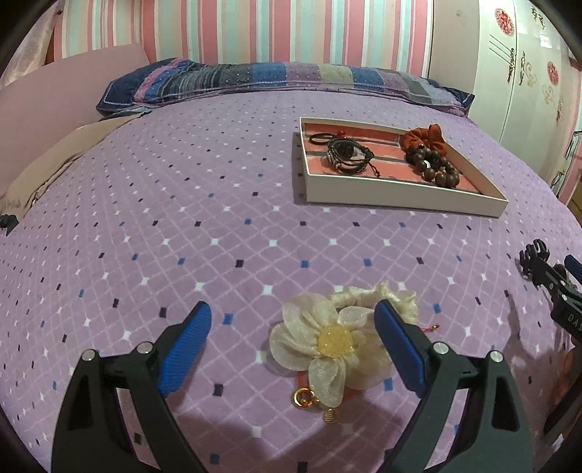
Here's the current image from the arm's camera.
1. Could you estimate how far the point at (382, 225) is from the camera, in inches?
8.5 inches
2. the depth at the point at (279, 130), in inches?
16.5 inches
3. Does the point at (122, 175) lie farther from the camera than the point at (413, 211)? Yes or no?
yes
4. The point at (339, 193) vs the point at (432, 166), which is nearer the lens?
the point at (339, 193)
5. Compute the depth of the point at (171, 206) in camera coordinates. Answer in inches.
9.3 inches
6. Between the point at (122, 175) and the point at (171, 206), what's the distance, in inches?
7.6 inches
